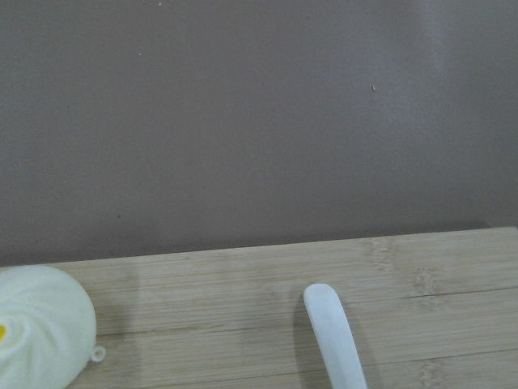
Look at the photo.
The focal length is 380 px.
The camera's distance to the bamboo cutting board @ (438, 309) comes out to 20.1 cm.
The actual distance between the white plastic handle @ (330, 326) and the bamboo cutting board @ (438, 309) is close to 6.3 cm.
